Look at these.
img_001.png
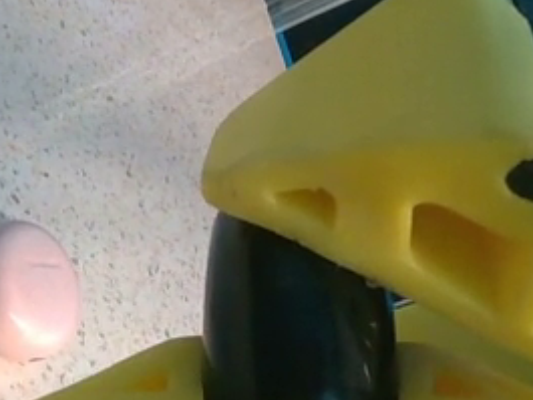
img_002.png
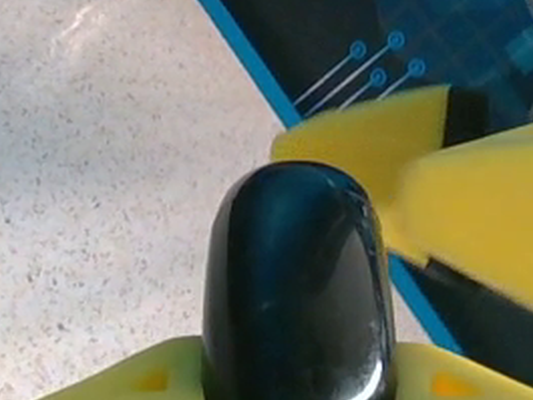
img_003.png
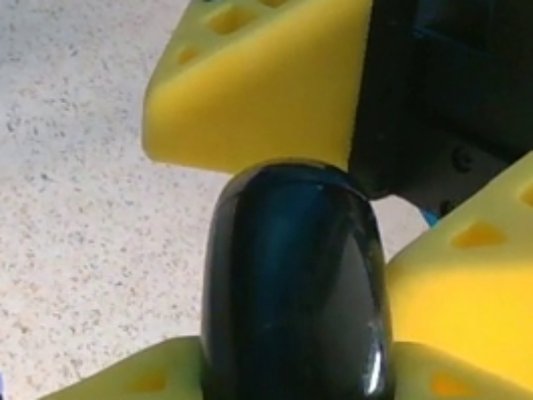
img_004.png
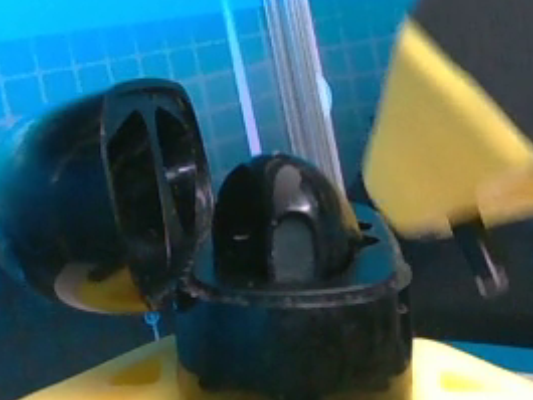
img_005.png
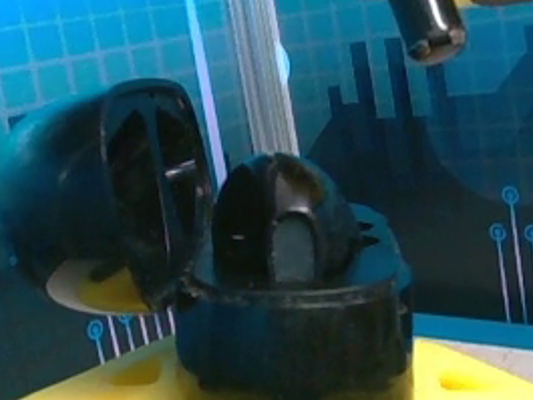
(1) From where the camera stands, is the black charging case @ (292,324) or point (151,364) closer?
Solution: the black charging case @ (292,324)
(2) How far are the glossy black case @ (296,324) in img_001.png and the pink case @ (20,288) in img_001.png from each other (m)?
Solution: 0.214 metres
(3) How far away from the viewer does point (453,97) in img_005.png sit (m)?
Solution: 0.781 metres
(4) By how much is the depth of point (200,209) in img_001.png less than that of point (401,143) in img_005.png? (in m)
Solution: 0.352 metres
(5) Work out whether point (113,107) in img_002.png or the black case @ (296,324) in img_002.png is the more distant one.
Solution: point (113,107) in img_002.png
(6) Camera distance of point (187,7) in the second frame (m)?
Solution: 0.793 metres
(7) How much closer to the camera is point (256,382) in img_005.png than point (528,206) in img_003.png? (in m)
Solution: 0.034 metres
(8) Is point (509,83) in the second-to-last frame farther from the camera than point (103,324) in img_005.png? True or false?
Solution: false
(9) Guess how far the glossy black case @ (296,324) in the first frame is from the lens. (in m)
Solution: 0.074 metres
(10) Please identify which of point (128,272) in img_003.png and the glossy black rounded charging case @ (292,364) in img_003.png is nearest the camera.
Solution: the glossy black rounded charging case @ (292,364) in img_003.png
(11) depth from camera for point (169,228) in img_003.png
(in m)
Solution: 0.471 metres
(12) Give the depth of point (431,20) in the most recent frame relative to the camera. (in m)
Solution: 0.070 metres
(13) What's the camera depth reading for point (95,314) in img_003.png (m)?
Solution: 0.400 metres
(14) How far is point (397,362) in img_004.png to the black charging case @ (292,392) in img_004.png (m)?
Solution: 0.010 metres
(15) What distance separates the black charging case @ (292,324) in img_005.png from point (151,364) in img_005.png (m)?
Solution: 0.029 metres
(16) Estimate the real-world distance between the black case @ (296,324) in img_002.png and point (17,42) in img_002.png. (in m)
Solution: 0.522 metres
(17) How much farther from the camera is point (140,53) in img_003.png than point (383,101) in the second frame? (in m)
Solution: 0.288 metres
